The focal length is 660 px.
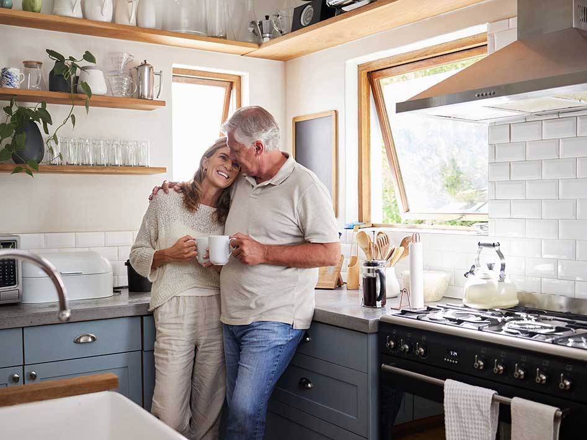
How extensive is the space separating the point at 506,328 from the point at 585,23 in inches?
45.2

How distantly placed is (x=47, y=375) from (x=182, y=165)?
164 centimetres

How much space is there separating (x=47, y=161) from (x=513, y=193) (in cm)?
229

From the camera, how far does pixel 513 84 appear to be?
2.20m

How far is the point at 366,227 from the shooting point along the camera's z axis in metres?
3.70

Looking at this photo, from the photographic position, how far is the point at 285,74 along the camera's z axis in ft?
14.0

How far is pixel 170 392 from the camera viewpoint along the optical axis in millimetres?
2792

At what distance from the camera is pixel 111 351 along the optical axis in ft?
9.66

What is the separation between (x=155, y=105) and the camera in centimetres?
359

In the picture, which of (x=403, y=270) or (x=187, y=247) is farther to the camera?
(x=403, y=270)

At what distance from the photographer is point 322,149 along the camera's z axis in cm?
396

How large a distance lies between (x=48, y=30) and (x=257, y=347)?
206cm

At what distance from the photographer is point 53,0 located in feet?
11.5

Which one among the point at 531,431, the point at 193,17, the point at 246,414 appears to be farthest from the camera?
the point at 193,17

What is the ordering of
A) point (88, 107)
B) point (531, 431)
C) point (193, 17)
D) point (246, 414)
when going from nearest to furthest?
point (531, 431), point (246, 414), point (88, 107), point (193, 17)

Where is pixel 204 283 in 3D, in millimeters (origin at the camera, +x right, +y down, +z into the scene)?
(-387, 278, 2875)

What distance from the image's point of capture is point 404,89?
3.63m

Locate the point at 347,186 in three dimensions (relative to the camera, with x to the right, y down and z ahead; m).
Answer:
(0.31, -0.19, 3.78)

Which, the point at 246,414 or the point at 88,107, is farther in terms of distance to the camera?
the point at 88,107

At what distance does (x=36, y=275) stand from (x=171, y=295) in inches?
27.5

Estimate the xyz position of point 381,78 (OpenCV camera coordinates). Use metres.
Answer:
(0.49, -0.79, 3.70)

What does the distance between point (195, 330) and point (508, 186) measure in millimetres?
1504

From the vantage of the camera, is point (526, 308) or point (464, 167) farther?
point (464, 167)
